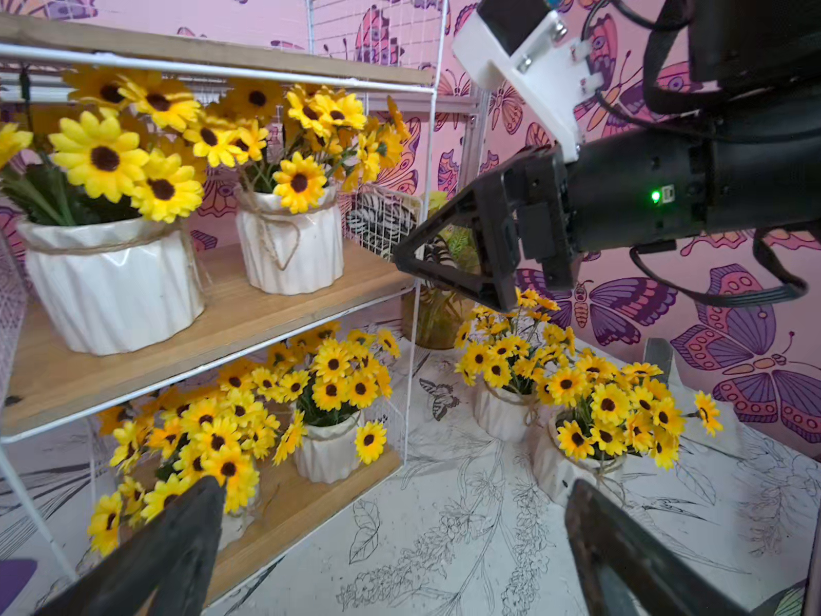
Would the right arm have the shorter reach to the sunflower pot at (112, 274), if arms stood at the photo's left and right edges? -> no
Suppose another picture is butted against this photo's right edge. Is the rack at (26, 386) nearer that shared border than the opposite edge? -> no
Going by the picture, should the rack at (26, 386) be shifted right or left to make it more off-centre? -> left
If you stood in front of the camera, facing it, which way, right or left, would you turn your head to look straight at the sunflower pot at (112, 274)? -> right
